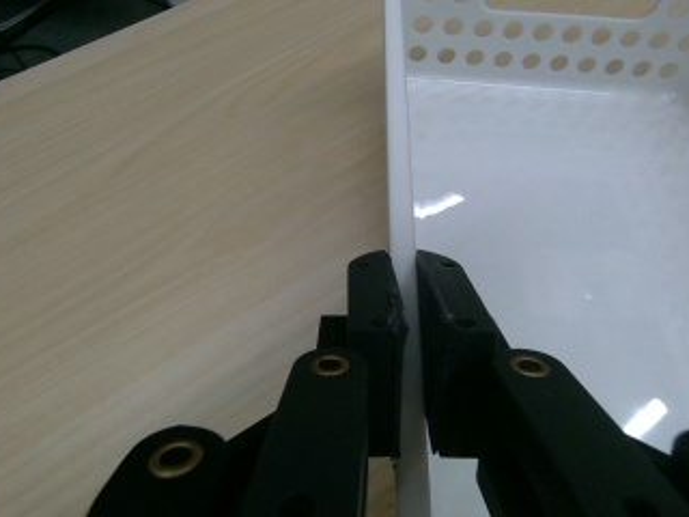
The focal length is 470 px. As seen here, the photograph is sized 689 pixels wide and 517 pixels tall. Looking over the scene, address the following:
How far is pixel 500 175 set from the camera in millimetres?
207

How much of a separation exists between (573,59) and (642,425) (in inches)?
6.84

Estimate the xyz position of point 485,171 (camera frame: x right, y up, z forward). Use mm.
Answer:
(64, 39, 208)

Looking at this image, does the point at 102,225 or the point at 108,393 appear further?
the point at 102,225

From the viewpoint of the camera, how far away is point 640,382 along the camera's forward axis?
16.4cm

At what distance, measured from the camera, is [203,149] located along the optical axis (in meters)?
0.243

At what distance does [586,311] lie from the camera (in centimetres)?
17.8

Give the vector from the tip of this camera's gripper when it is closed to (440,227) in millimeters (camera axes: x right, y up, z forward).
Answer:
(26, 20, 82)

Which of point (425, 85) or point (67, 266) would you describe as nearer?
point (67, 266)

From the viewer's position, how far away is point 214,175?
233 mm

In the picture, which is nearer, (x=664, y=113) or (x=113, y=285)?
(x=113, y=285)

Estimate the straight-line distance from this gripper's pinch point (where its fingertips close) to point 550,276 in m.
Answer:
0.100

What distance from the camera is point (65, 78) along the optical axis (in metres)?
0.280

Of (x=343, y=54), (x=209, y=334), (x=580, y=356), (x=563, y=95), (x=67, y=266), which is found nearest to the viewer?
(x=580, y=356)

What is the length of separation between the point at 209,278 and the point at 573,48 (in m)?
0.207

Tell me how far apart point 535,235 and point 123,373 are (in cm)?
17.6

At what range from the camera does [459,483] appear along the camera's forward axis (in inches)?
5.51

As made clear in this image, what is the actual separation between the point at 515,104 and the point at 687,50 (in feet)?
0.296

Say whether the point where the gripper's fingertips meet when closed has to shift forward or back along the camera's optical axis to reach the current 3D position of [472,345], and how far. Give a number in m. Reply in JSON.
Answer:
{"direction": "back", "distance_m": 0.037}

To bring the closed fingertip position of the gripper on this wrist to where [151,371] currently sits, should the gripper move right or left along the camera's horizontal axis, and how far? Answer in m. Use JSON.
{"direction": "left", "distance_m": 0.090}

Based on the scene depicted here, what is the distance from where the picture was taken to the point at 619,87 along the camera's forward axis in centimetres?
23.6

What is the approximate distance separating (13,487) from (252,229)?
0.428 feet

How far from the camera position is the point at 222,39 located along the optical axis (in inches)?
11.33

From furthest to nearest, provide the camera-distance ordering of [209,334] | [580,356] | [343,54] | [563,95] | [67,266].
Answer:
[343,54] → [563,95] → [67,266] → [209,334] → [580,356]

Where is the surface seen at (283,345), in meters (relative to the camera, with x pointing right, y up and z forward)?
(-0.024, -0.035, 0.187)

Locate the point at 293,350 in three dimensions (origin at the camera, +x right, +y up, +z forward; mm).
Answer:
(-20, -36, 185)

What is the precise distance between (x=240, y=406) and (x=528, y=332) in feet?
0.368
